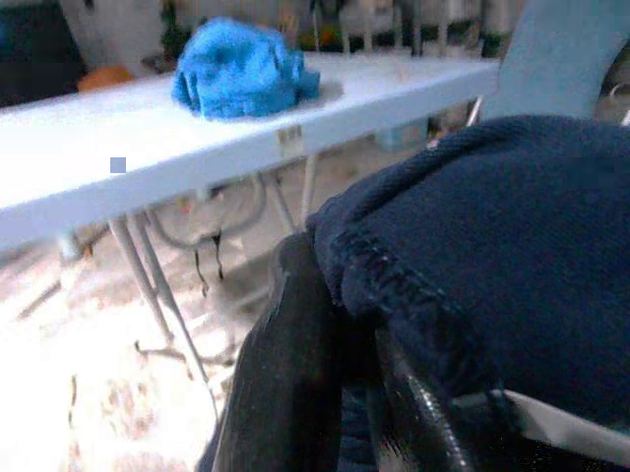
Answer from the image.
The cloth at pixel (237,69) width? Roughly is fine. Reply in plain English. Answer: The estimated width of the cloth at pixel (237,69) is 16 cm.
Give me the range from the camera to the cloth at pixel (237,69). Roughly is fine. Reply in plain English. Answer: The distance between the lens and the cloth at pixel (237,69) is 48 cm.
